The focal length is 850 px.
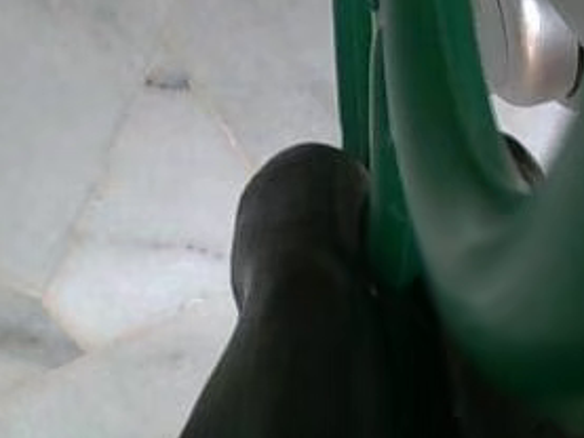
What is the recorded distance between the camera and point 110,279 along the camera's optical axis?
0.69m

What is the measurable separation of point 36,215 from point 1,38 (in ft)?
0.46

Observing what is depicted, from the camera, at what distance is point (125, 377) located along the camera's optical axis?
2.353ft

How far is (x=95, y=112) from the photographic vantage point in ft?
2.08

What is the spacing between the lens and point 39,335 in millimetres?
707

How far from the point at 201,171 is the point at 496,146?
1.868ft

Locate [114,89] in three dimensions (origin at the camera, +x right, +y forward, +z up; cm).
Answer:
(-13.1, 62.8, 9.6)

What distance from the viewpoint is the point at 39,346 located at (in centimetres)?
71.0

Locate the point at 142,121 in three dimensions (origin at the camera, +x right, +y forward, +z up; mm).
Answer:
(-112, 635, 73)

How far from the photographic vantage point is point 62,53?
62.2cm

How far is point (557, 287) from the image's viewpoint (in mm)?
75

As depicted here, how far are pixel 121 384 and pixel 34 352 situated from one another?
0.249ft

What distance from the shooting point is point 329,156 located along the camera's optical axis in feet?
0.30

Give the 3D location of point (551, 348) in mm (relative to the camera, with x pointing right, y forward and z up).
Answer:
(23, 75, -12)

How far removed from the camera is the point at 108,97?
0.63 m

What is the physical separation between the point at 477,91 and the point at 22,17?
59.1 centimetres
